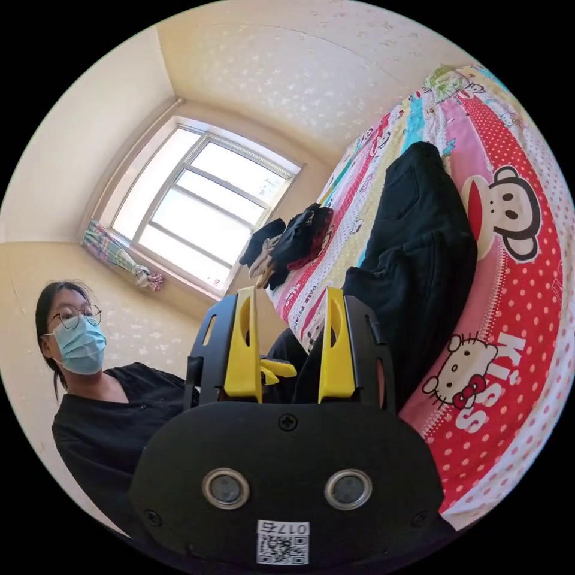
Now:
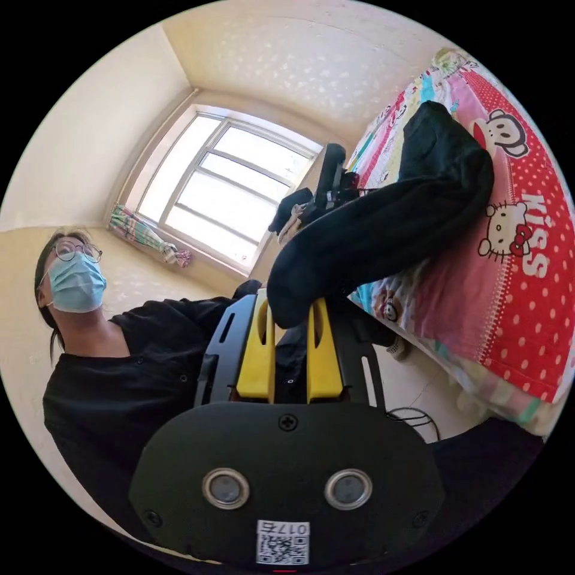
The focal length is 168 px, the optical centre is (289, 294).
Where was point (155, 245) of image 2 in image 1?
[127, 267]
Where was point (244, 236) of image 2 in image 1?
[218, 259]
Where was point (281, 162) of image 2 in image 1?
[258, 182]
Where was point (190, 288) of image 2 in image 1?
[161, 314]
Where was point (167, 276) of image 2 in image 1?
[139, 300]
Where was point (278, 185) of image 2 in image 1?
[253, 206]
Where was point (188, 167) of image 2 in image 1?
[164, 183]
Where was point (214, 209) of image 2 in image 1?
[188, 230]
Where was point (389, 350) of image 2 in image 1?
hidden
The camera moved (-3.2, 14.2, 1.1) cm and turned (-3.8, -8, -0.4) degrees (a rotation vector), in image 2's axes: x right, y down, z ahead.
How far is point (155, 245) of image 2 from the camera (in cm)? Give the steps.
Match in image 1: (127, 267)
Lens distortion: too large to triangulate
Depth by eye ≈ 140.2 cm
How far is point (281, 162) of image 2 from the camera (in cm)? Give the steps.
Match in image 1: (258, 182)
Lens distortion: too large to triangulate
Depth by eye ≈ 160.3 cm
